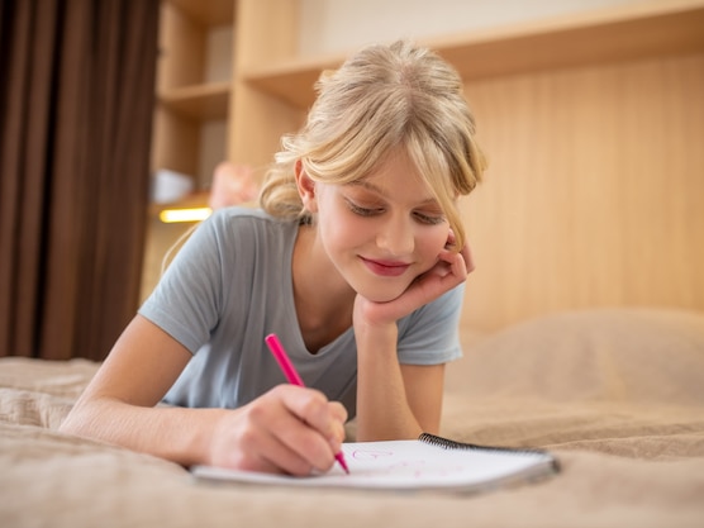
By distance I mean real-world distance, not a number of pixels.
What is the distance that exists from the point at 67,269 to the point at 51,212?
220 mm

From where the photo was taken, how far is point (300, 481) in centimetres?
55

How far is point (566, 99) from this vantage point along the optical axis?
2437mm

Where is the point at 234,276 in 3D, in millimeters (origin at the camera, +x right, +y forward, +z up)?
(-180, 1031, -20)

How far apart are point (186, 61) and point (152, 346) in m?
2.55

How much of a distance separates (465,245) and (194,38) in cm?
261

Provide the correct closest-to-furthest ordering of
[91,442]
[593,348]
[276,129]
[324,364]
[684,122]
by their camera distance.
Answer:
1. [91,442]
2. [324,364]
3. [593,348]
4. [684,122]
5. [276,129]

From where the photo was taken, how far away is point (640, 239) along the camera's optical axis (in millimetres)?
2286

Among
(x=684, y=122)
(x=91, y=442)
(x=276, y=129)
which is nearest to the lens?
(x=91, y=442)

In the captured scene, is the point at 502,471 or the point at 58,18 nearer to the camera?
the point at 502,471

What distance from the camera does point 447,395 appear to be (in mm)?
1777

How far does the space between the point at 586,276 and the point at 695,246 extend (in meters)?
0.36

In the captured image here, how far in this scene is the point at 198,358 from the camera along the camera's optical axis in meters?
1.13

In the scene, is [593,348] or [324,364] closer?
[324,364]

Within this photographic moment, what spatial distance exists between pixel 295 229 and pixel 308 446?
1.88 ft

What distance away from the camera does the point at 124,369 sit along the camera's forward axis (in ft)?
2.84

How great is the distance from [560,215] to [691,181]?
0.44 metres

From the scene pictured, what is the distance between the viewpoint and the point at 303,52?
3027 mm

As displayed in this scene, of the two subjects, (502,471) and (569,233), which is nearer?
(502,471)

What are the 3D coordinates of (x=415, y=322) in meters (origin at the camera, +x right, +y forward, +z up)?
(0.11, 1.10, -0.10)

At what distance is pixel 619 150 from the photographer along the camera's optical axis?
2.34m

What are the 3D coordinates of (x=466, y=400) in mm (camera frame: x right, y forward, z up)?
(281, 1628, -335)

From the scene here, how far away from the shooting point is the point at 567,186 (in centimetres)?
242
